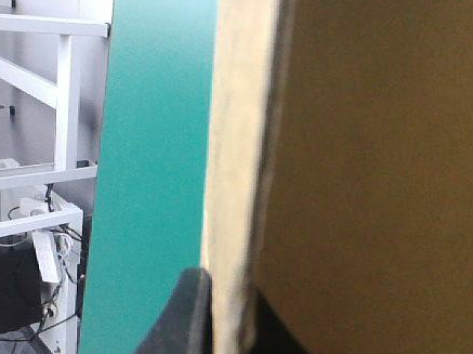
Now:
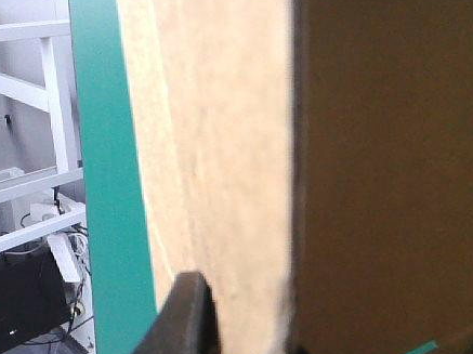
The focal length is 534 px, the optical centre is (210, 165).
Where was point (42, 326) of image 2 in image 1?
[12, 322]
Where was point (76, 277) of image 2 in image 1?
[54, 278]
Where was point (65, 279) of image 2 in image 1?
[43, 278]
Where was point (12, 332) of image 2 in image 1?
out of view
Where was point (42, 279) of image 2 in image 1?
[21, 275]
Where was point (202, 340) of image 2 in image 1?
on the gripper
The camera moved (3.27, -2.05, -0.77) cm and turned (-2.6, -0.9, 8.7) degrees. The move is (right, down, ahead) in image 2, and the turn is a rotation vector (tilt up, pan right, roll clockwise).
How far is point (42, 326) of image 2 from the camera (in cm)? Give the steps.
Match in image 1: (12, 322)
Lens distortion: small
Corrected for the turn = (12, 322) rotated by (2.6, 0.9, -8.7) degrees = (48, 322)
Parallax in x = 48 − 42 = 6 px, too small to triangulate
Estimated depth ≈ 270.8 cm
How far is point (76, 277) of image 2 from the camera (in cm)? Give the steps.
Match in image 1: (54, 278)
Lens distortion: small
Corrected for the turn = (54, 278) rotated by (2.6, 0.9, -8.7) degrees = (81, 274)
Parallax in x = 81 − 76 = 5 px, too small to triangulate
Estimated depth ≈ 275.5 cm
